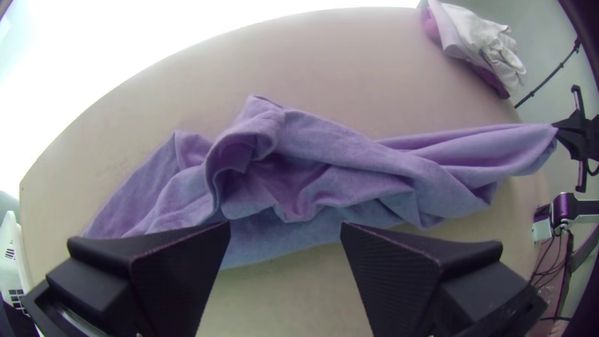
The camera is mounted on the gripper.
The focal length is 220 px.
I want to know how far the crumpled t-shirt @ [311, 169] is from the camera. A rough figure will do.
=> Approx. 16 centimetres
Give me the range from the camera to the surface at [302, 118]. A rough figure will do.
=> Approx. 16 centimetres
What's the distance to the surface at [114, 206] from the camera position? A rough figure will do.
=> Approx. 18 centimetres
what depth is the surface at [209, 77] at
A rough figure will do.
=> Approx. 25 centimetres
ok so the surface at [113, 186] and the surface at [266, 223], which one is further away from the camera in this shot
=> The surface at [113, 186]
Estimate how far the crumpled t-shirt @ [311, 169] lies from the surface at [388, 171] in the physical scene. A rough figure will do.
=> Approx. 6 centimetres
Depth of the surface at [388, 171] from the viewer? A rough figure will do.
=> Approx. 15 centimetres
